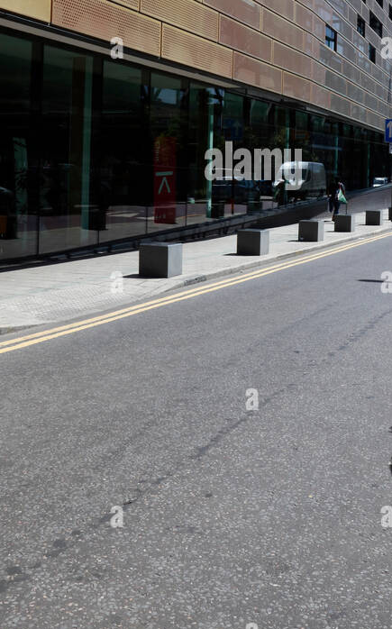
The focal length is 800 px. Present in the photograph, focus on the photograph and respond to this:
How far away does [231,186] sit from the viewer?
961 inches

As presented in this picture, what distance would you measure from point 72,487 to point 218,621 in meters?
1.55

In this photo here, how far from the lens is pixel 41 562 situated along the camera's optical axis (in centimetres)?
363

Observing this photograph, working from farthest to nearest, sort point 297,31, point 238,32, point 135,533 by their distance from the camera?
point 297,31 → point 238,32 → point 135,533

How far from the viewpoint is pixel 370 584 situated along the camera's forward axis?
11.1ft

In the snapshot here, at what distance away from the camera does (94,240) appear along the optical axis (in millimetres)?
16979

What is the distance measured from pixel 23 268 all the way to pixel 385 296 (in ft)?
21.3

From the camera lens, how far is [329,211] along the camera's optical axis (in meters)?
33.7

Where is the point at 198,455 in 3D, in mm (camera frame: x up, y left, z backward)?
(-823, -23, -4911)

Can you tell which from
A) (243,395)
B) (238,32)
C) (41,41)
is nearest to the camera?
(243,395)

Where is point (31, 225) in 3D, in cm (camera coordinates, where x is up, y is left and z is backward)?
(167, 305, -1496)

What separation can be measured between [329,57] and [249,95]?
32.3ft

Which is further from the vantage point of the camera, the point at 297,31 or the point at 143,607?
the point at 297,31

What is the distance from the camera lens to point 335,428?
5404 mm

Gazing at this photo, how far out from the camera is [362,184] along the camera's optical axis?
41.5 m

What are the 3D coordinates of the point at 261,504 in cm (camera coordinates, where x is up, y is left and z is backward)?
(-95, -34, -420)

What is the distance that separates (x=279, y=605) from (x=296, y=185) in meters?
27.9

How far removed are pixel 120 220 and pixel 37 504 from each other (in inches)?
553

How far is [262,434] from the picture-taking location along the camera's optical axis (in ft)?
17.3

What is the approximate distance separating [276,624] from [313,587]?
0.32m

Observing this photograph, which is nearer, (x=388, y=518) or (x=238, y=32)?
(x=388, y=518)

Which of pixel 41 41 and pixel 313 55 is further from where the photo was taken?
pixel 313 55

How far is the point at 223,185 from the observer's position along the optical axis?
23.7 m
